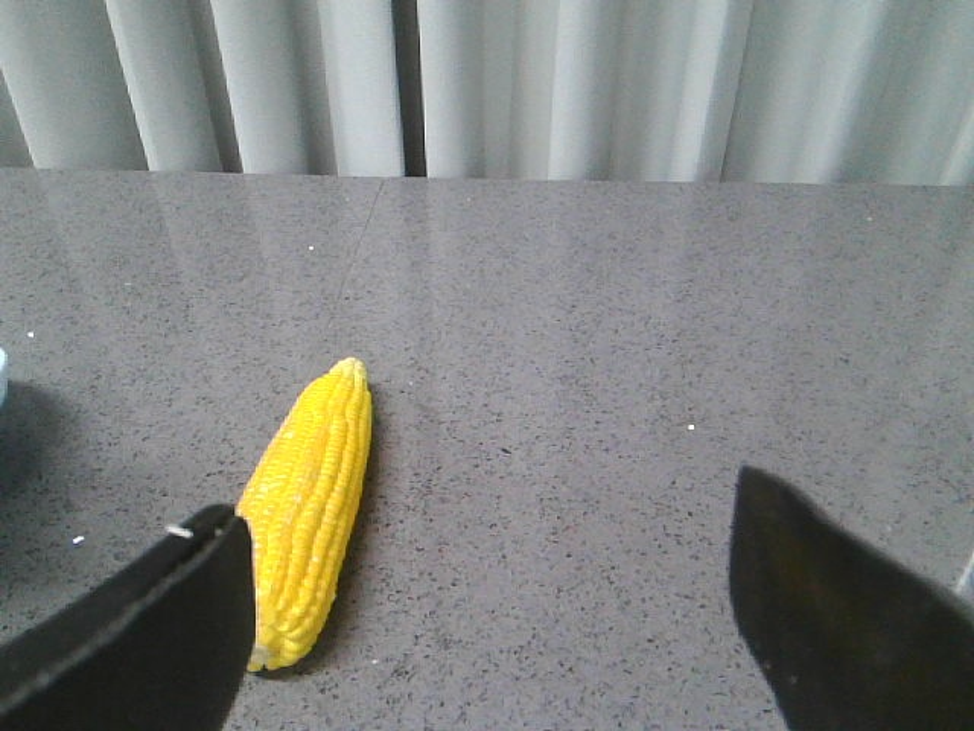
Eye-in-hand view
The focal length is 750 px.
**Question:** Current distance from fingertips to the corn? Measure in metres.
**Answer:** 0.219

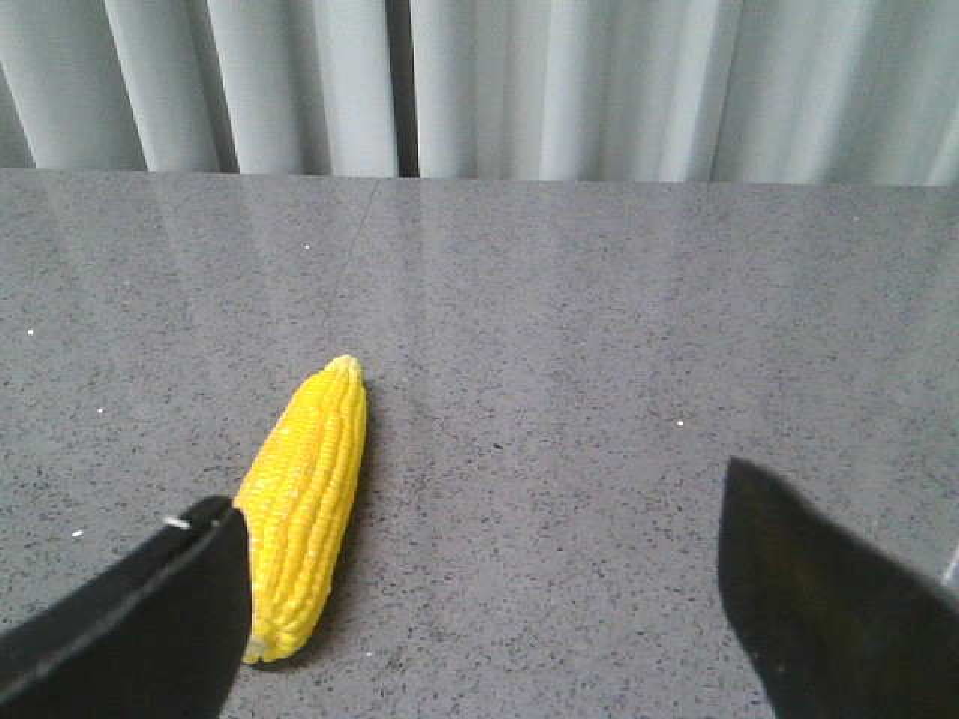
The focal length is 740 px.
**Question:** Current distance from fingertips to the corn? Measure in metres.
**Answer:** 0.219

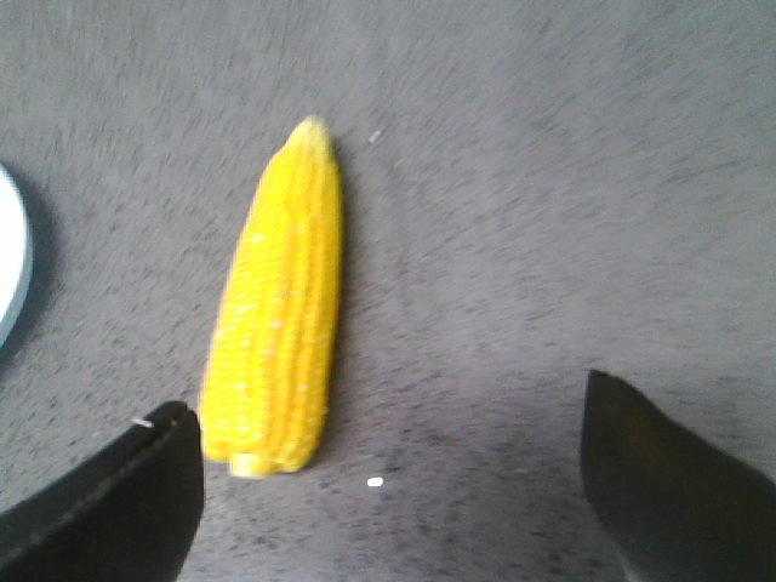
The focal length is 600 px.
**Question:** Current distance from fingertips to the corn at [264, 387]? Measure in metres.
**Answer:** 0.128

